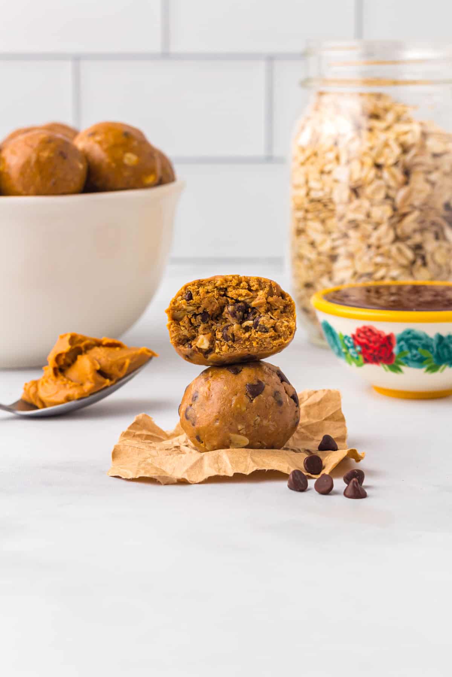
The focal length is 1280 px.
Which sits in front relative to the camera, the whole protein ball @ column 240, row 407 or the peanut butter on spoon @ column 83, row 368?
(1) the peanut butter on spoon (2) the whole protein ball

2

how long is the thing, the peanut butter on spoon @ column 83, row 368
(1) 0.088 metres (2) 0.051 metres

2

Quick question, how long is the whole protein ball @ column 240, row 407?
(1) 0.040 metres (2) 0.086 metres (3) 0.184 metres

1

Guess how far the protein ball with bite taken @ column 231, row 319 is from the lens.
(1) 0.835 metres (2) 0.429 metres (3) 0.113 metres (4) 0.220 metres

2

